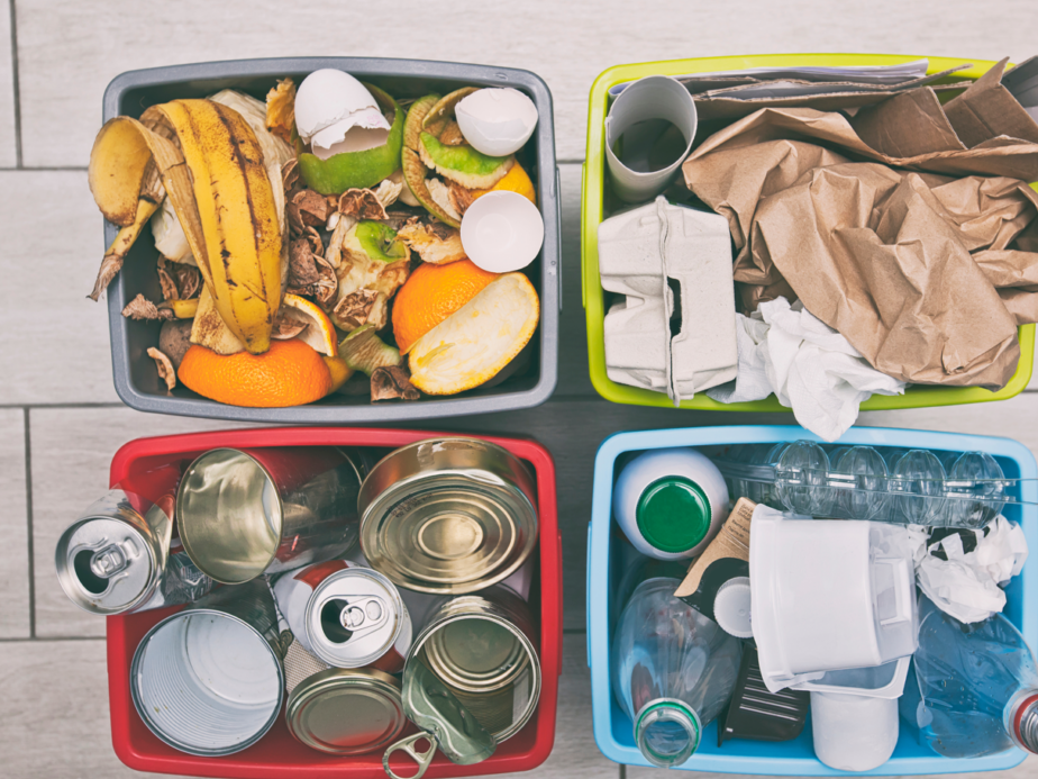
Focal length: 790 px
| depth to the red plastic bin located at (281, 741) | 460 mm |
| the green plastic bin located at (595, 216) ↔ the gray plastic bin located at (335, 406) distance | 174 mm |
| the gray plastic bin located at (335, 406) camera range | 420 mm |
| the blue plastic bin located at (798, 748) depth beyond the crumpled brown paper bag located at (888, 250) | 75 mm |
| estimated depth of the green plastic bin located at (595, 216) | 430 mm |
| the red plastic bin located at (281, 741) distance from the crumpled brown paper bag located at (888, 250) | 431 mm |
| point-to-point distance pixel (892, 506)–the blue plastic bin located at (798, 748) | 152 mm |
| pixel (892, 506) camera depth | 466 mm |
